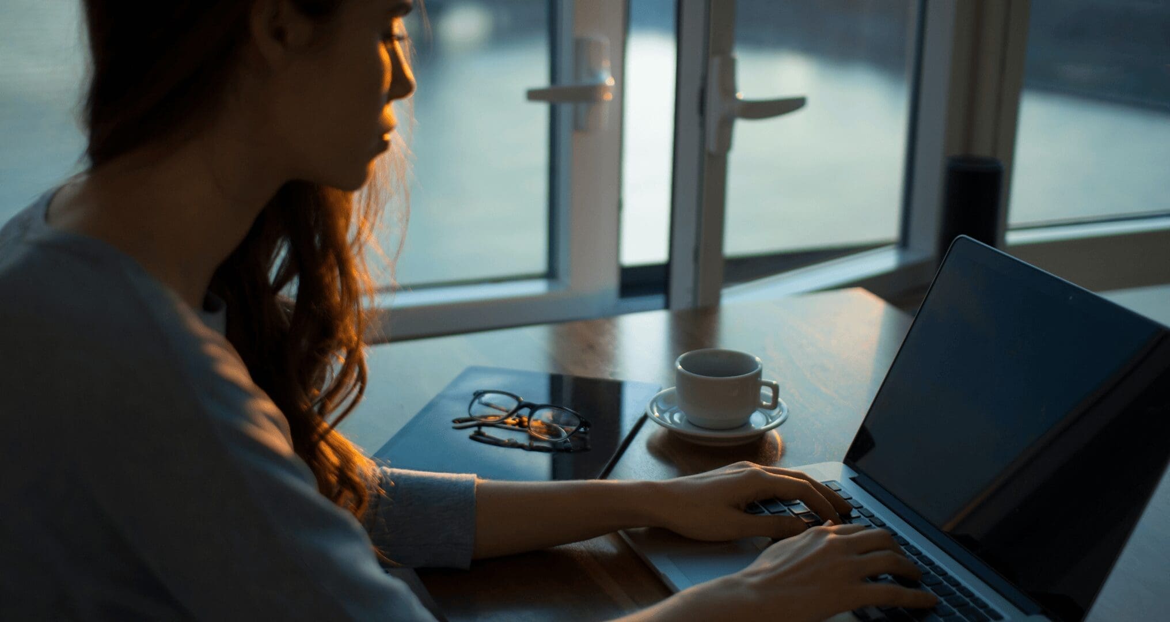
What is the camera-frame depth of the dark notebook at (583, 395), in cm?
108.8
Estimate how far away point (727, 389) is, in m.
1.055
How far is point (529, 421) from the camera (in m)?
1.102
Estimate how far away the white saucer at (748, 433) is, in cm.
107.8
